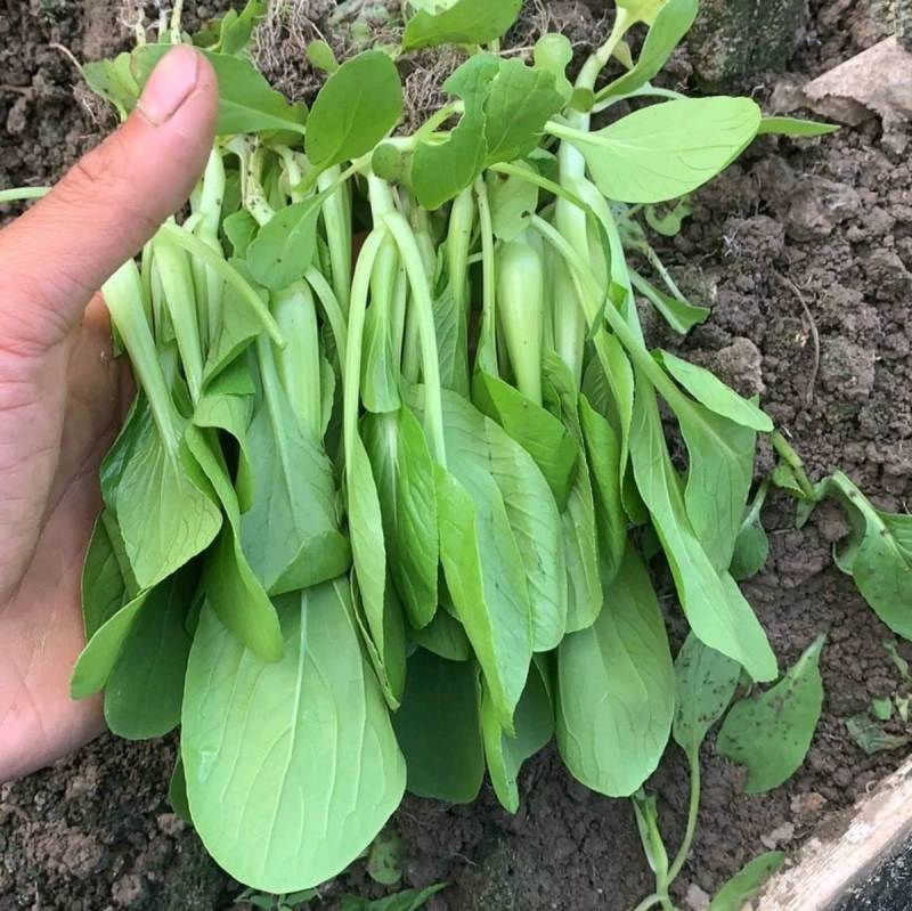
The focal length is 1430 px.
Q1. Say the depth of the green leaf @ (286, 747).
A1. ~31.5 cm.

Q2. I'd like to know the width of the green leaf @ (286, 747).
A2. ~4.8 cm.

